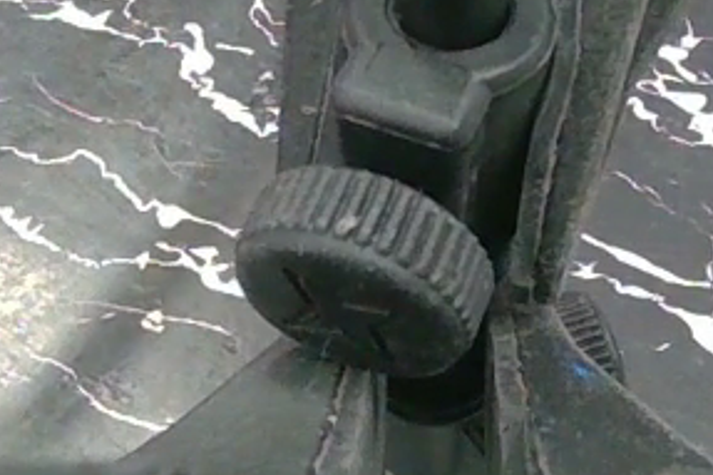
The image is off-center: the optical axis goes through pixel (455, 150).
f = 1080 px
1. Camera-frame coordinates of the ribbed knob (x right, y down, z forward), in mm?
(-7, 10, 86)
